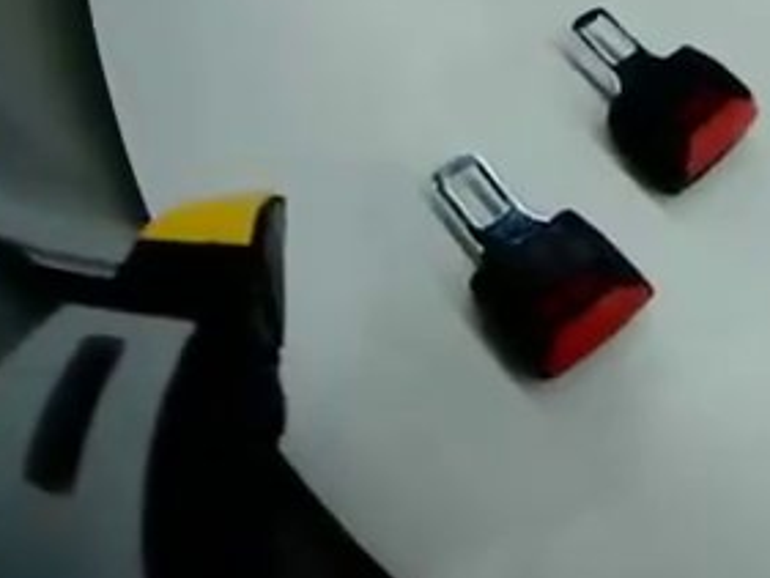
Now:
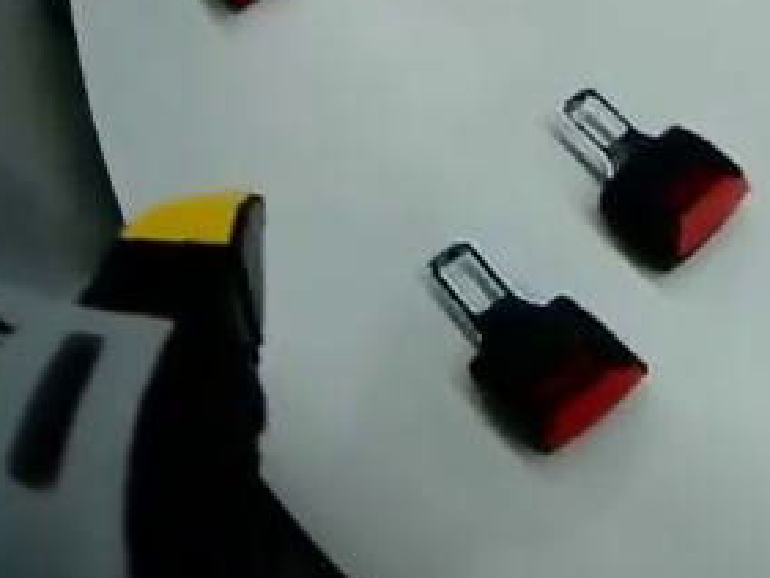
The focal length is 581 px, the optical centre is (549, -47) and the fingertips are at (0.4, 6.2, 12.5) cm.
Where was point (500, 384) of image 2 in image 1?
[501, 305]
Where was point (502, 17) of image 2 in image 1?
out of view
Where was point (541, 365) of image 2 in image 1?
[544, 285]
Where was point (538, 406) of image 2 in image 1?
[539, 328]
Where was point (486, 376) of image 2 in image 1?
[487, 295]
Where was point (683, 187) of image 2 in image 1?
[692, 107]
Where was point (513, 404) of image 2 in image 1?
[514, 325]
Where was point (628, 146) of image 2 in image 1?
[637, 66]
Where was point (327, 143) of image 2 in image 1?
[332, 59]
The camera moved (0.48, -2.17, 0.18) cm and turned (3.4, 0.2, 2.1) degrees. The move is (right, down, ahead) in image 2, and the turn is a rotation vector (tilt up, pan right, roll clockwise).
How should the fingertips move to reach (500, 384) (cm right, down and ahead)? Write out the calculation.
Same point in image 1: (501, 305)
Lens distortion: too large to triangulate
Depth ≈ 15.8 cm
Right of the camera ≈ -1.7 cm
Down from the camera ≈ 14.8 cm
Offset = (right, down, depth) - fingertips = (-1.7, 14.8, 15.8) - (0.4, 6.2, 12.5) = (-2.1, 8.6, 3.3) cm
If I closed now, would that point be between the fingertips? no
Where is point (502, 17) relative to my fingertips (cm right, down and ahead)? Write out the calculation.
Same point in image 1: out of view, so can't triangulate
Depth ≈ 30.2 cm
Right of the camera = (x - centre x) × depth / focal length = (502 - 549) × 30.2 / 581 = -2.4 cm
Down from the camera = (y - centre y) × depth / focal length = (17 - (-47)) × 30.2 / 581 = 3.3 cm
Offset = (right, down, depth) - fingertips = (-2.4, 3.3, 30.2) - (0.4, 6.2, 12.5) = (-2.8, -2.9, 17.7) cm
If I closed now, would that point be between the fingertips? no
